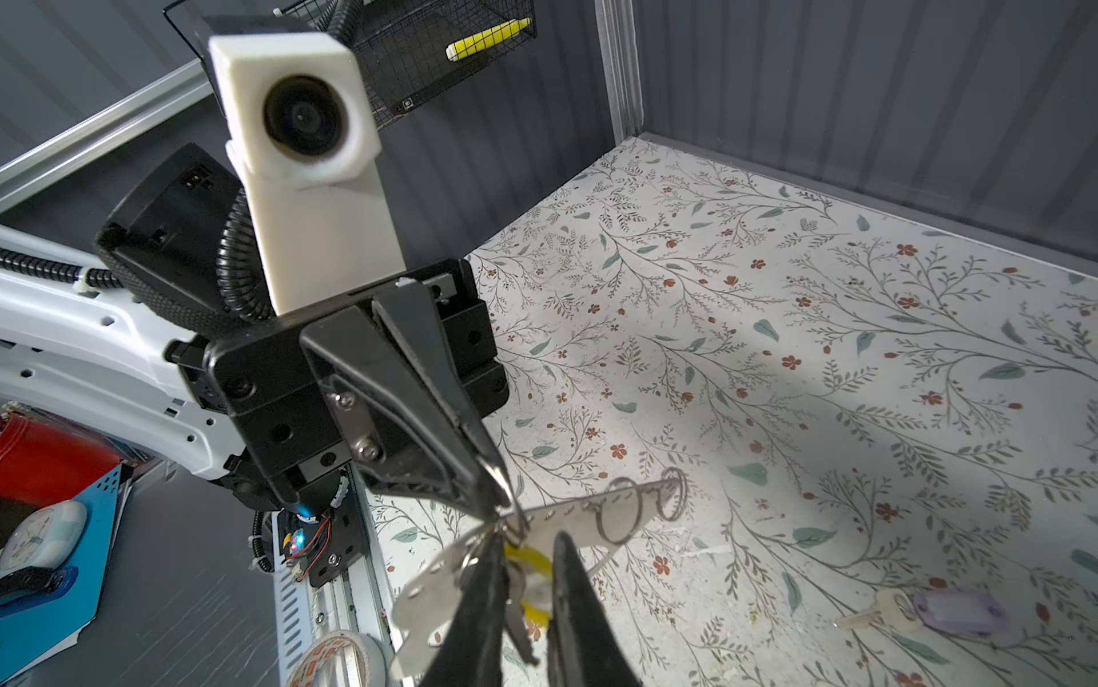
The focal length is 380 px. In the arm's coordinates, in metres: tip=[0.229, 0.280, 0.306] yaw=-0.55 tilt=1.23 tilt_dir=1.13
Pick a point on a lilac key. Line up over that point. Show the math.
Lilac key: at (956, 614)
Going straight down, the gripper lands at: (645, 671)
Gap right in the image ~ 0.212 m
Gap up in the image ~ 0.026 m
Image right, in the arm's axes = (cos(yaw), sin(yaw)) = (cos(-0.55), sin(-0.55)) = (0.853, -0.523)
Image up, in the arm's axes = (-sin(yaw), cos(yaw)) = (0.523, 0.853)
Move = gap right * image right + gap up * image up = 0.212 * (0.853, -0.523) + 0.026 * (0.523, 0.853) = (0.194, -0.089) m
Goal = tip + move = (0.229, 0.280) + (0.194, -0.089) = (0.423, 0.191) m
Length of the move = sqrt(0.194**2 + (-0.089)**2) = 0.213 m
Lined up to begin with (within 0.02 m)? 0.213 >= 0.02, so no
